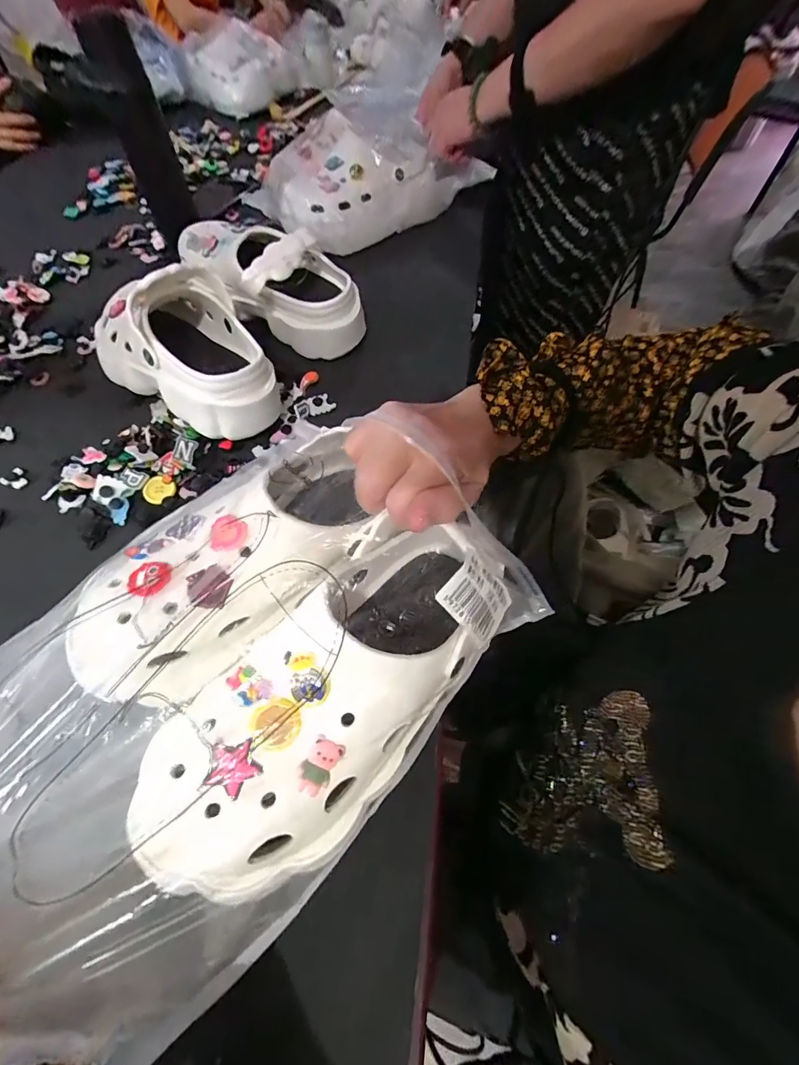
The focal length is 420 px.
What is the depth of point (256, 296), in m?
0.45
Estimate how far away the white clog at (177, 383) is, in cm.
44.2
